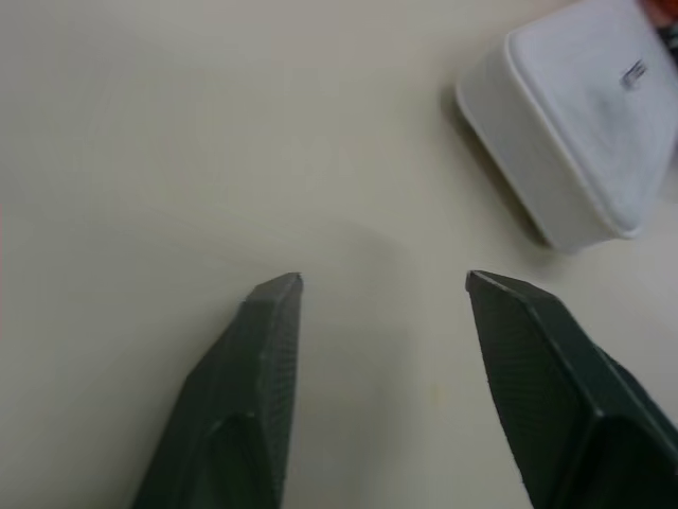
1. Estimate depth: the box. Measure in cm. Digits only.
13.7
